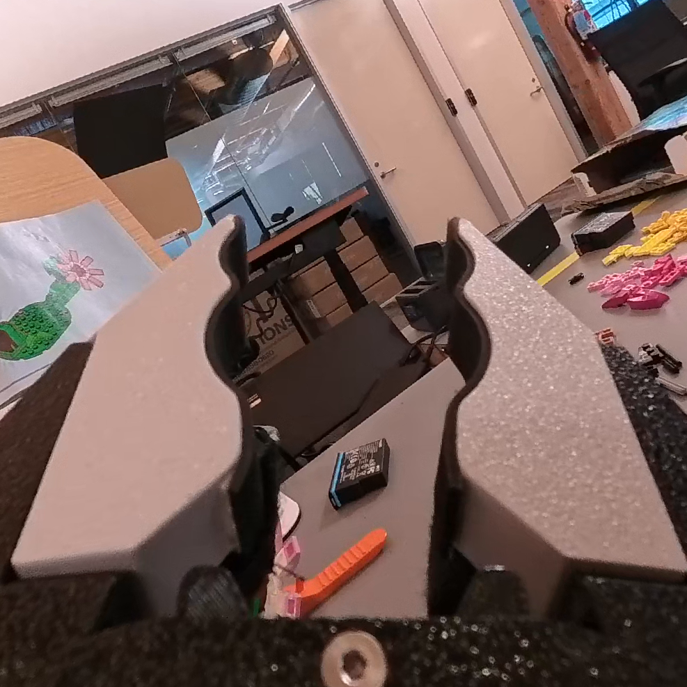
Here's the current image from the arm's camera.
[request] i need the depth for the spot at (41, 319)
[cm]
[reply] 40.4 centimeters
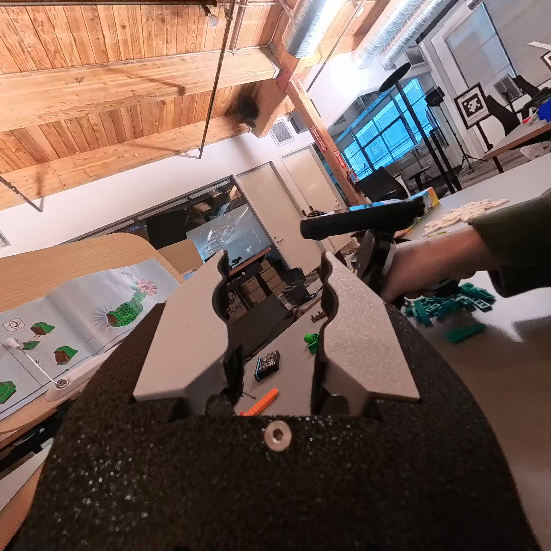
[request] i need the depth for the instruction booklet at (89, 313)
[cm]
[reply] 35.4 centimeters
